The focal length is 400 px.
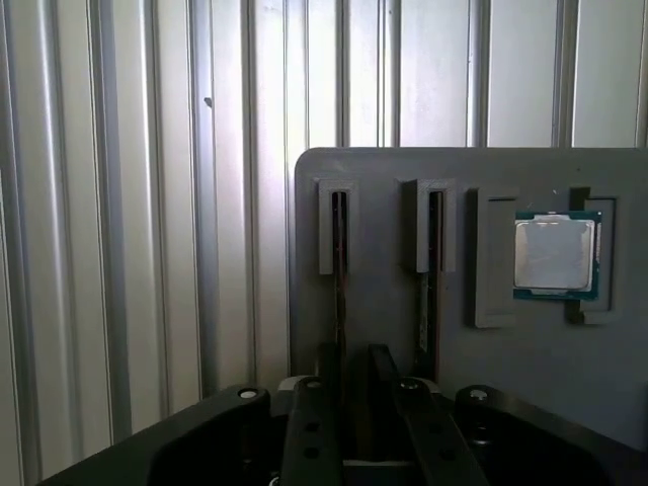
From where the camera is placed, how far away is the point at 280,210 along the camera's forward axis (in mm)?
172

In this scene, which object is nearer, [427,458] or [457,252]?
[427,458]

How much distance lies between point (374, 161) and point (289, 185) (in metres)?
0.04

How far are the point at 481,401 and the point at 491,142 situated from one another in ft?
0.38

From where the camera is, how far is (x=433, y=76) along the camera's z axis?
6.72 inches

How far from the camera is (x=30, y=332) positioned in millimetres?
171

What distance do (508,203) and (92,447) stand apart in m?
0.21

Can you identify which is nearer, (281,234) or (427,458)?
(427,458)

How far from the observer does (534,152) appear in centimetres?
16.9

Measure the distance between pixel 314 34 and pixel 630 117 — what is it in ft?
0.47

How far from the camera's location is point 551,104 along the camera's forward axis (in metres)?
0.17

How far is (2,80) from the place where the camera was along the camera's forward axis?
16.2 centimetres

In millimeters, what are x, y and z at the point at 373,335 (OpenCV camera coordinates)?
(21, 37, 171)

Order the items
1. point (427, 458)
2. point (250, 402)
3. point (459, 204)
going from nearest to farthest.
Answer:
point (427, 458) → point (250, 402) → point (459, 204)

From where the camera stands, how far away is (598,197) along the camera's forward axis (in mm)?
163

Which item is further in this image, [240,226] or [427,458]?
[240,226]

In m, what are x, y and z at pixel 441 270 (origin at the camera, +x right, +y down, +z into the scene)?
(0.044, 0.009, 0.150)

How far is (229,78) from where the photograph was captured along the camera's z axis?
16.6 centimetres

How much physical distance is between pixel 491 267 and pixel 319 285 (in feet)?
0.23

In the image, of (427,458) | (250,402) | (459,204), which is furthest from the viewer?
(459,204)

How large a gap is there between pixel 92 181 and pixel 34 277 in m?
0.05

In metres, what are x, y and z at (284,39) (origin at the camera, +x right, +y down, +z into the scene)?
(-0.017, -0.087, 0.166)

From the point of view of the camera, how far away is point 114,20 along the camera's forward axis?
0.532 ft
